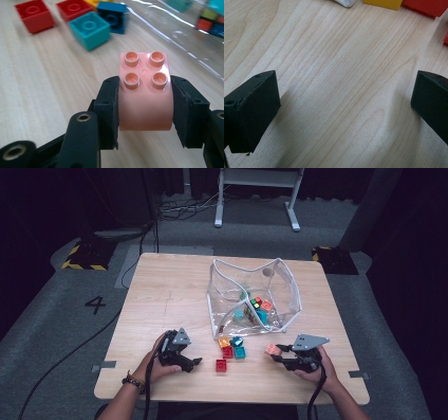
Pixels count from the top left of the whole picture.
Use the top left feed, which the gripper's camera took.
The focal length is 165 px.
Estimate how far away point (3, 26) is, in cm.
19.9
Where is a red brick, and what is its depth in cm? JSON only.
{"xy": [35, 13], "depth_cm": 18.4}
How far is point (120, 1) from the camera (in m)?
0.234
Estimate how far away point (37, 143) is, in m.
0.128
